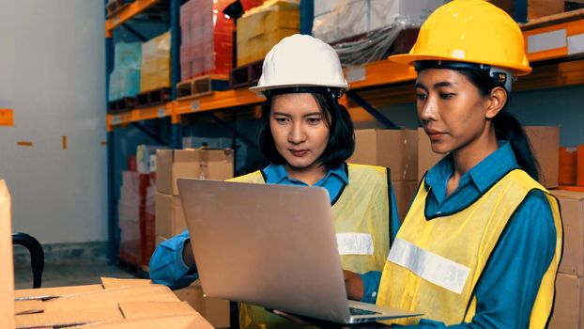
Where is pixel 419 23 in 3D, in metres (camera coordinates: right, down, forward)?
(0.60, -0.67, 2.98)

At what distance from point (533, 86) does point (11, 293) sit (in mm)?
3285

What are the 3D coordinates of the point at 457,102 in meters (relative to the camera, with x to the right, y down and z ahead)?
(0.40, -0.15, 1.52)

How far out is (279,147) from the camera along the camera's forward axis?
6.48 ft

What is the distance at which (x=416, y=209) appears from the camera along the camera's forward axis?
170 cm

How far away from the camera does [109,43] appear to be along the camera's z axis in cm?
793

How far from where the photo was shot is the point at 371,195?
201 centimetres

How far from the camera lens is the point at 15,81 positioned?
7.56 meters

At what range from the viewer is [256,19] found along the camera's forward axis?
4.32m

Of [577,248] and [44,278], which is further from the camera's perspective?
[44,278]

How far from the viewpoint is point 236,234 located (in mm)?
1369

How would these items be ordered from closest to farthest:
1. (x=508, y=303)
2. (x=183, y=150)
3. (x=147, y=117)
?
(x=508, y=303), (x=183, y=150), (x=147, y=117)

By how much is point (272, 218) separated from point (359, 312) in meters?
0.27

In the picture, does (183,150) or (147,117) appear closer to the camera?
(183,150)

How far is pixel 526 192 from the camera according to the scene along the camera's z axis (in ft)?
4.52

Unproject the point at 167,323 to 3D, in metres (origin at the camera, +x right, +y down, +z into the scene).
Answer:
(-0.26, 0.34, 1.33)

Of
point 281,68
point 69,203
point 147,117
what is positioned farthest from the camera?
point 69,203

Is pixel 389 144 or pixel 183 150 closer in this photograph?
pixel 389 144

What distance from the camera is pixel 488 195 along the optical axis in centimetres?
146

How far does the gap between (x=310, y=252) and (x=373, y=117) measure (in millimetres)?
3997

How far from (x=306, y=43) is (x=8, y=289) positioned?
1243 millimetres

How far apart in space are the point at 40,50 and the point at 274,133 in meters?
6.61

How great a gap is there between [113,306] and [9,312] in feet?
1.39
